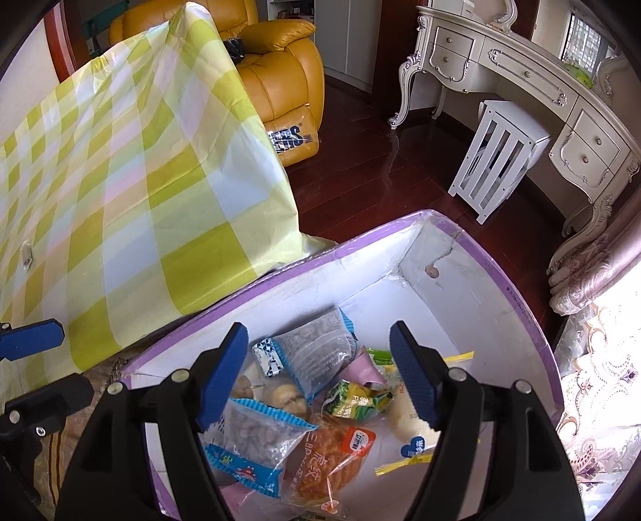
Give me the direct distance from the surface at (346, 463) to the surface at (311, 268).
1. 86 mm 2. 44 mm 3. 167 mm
3

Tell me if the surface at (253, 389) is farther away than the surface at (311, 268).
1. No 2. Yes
2

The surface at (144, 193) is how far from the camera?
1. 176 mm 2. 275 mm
1

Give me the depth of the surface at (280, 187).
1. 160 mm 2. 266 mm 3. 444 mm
1

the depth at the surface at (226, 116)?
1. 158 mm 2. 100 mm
1

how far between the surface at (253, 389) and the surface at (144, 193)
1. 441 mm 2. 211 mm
2

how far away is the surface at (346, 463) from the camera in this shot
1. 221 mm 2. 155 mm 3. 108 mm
2

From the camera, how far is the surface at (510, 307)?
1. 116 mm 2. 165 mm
2

